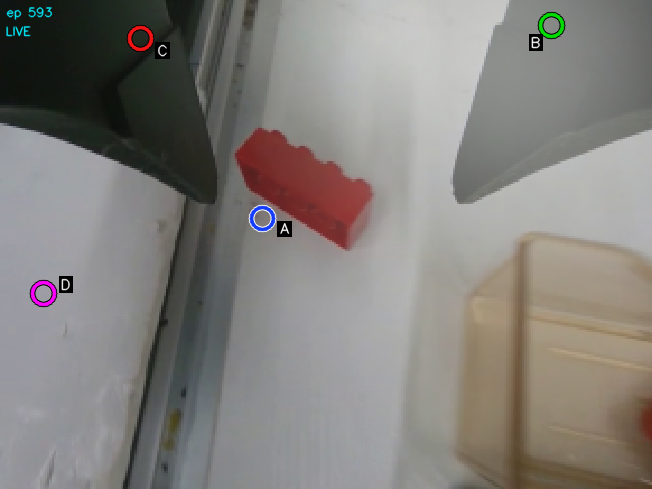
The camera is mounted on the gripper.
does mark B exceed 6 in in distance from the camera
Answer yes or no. No
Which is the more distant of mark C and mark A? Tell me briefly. Probably mark A.
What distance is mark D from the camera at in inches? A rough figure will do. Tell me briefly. About 7 in from the camera.
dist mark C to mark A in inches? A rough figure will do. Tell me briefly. approx 5 in
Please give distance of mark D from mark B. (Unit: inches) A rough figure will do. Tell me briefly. Around 9 in.
